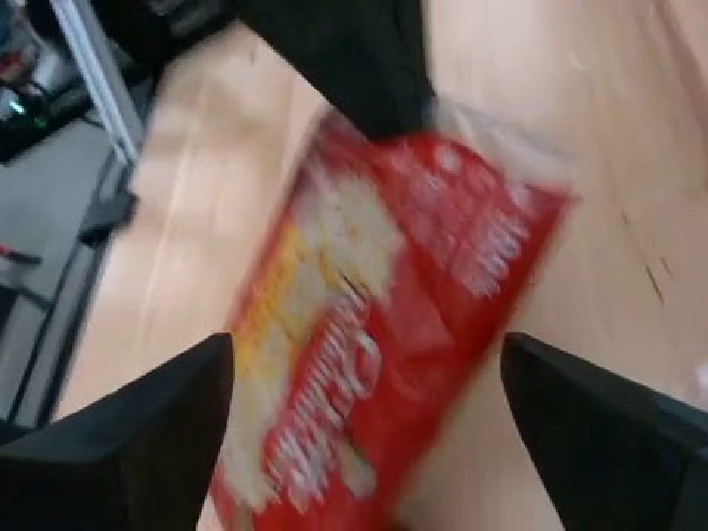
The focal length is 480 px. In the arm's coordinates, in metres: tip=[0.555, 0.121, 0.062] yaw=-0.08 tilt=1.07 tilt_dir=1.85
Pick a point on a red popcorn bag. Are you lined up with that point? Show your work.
Red popcorn bag: at (409, 238)
Going straight down, the gripper lands at: (387, 360)
Offset right in the image ≈ 0.012 m
Offset up in the image ≈ 0.025 m
Image right, in the arm's axes = (cos(yaw), sin(yaw)) = (cos(-0.08), sin(-0.08)) = (0.997, -0.080)
Image up, in the arm's axes = (-sin(yaw), cos(yaw)) = (0.080, 0.997)
Move = offset right × image right + offset up × image up = 0.012 × (0.997, -0.080) + 0.025 × (0.080, 0.997) = (0.014, 0.024) m
Goal = tip + move = (0.555, 0.121) + (0.014, 0.024) = (0.569, 0.145) m
Length of the move = √(0.014² + 0.024²) = 0.028 m
Lined up (within 0.02 m)? 0.028 ≥ 0.02, so no
